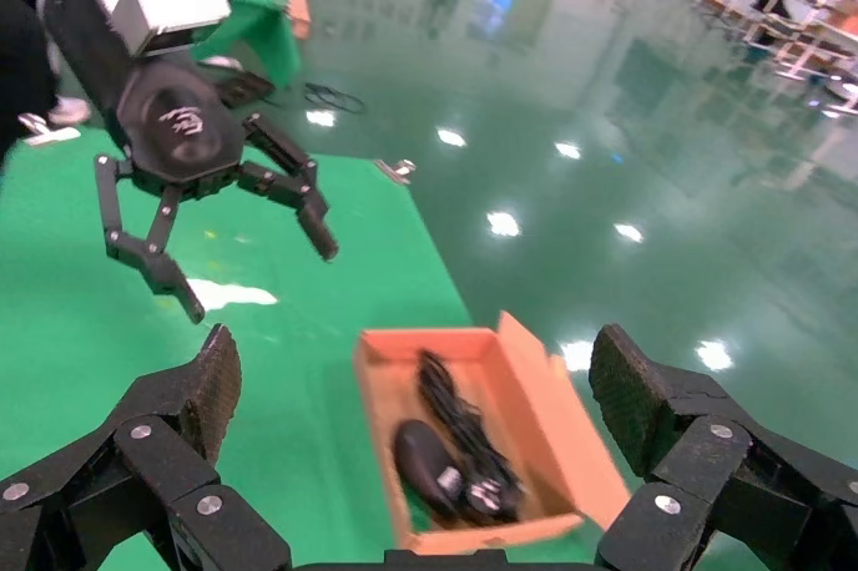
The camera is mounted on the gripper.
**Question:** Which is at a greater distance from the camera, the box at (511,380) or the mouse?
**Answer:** the box

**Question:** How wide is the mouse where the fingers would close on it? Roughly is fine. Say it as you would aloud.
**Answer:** fifty-three millimetres

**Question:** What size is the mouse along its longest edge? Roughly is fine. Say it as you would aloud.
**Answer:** one hundred three millimetres

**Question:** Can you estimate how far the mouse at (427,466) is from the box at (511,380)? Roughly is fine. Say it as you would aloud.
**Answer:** one hundred seventy-one millimetres

